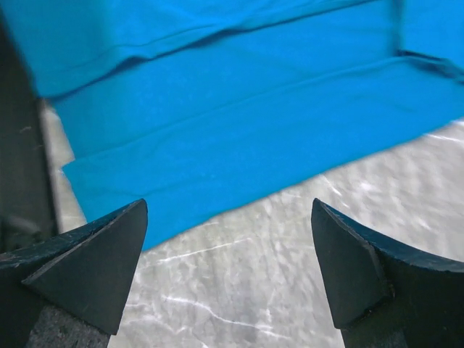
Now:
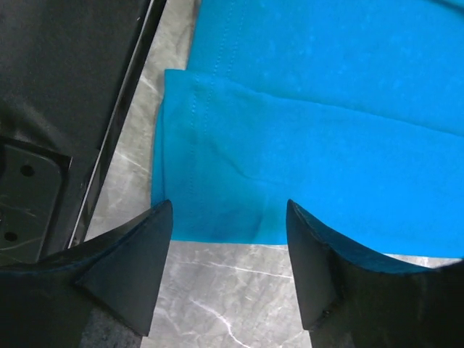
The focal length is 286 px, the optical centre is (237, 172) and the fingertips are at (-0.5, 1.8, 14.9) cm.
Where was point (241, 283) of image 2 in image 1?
[191, 266]
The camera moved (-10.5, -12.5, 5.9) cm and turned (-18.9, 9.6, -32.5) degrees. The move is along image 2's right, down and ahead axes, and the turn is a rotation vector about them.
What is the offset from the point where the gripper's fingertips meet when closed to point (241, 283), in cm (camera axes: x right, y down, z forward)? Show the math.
In image 1: (191, 266)
Lens distortion: small
Corrected for the turn = (191, 266) rotated by (18.9, -9.6, 32.5) degrees = (126, 122)
Parallax in y = 122 − 283 = -161 px
Pixels from centre = 122 − 172 = -50 px
Depth = (focal length × move down − pixels from centre × move ahead) / parallax = (286 × (-12.5) − (-50) × 5.9) / (-161) = (-3575 − (-295)) / (-161) = -3280 / (-161) = 20.4 cm
Right of the camera = (x − centre x) × depth / focal length = (241 − 237) × 20.4 / 286 = 0.3 cm
Down from the camera = (y − centre y) × depth / focal length = (283 − 172) × 20.4 / 286 = 7.9 cm
From the fingertips = (right, down, depth) − fingertips = (0.3, 7.9, 20.4) − (-0.5, 1.8, 14.9) = (0.8, 6.1, 5.5) cm
Between the fingers? no
